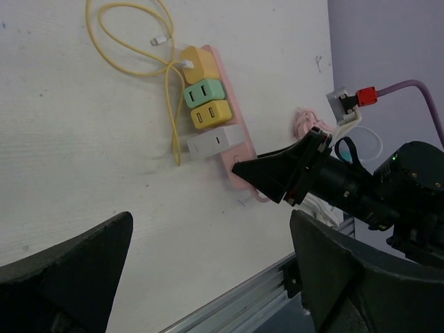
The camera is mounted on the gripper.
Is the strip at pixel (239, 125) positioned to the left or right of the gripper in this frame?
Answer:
Right
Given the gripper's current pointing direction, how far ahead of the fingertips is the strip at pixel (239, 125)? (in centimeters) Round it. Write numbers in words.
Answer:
Twenty centimetres
